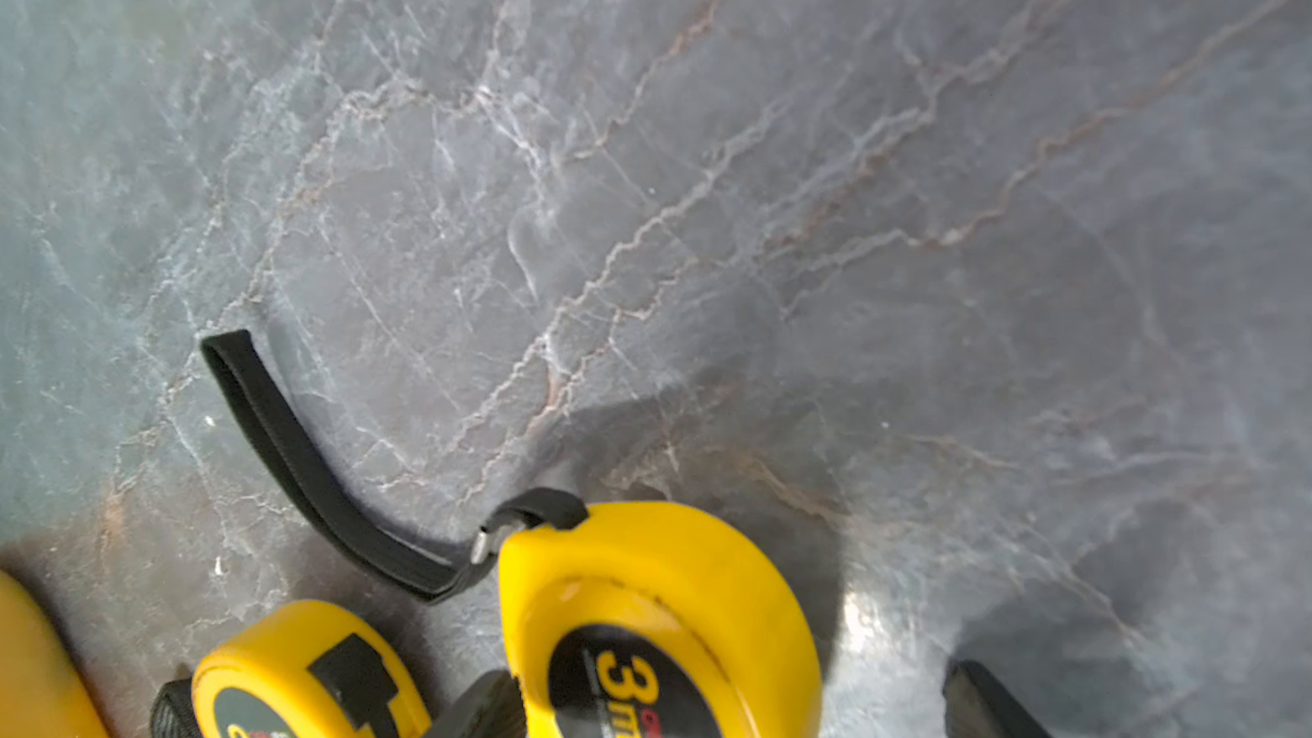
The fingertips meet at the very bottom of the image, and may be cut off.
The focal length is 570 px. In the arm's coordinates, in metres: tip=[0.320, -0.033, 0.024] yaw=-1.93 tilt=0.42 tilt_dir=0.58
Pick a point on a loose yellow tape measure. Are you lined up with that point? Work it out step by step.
Loose yellow tape measure: pixel (658, 692)
Going straight down, the gripper lands at: (731, 714)
Gap right in the image ~ -0.009 m
Gap up in the image ~ 0.009 m
Image right, in the arm's axes = (cos(yaw), sin(yaw)) = (cos(-1.93), sin(-1.93)) = (-0.352, -0.936)
Image up, in the arm's axes = (-sin(yaw), cos(yaw)) = (0.936, -0.352)
Move = gap right * image right + gap up * image up = -0.009 * (-0.352, -0.936) + 0.009 * (0.936, -0.352) = (0.012, 0.005) m
Goal = tip + move = (0.320, -0.033) + (0.012, 0.005) = (0.332, -0.028) m
Distance to move = sqrt(0.012**2 + 0.005**2) = 0.013 m
Lined up (within 0.02 m)? 0.013 < 0.02, so yes
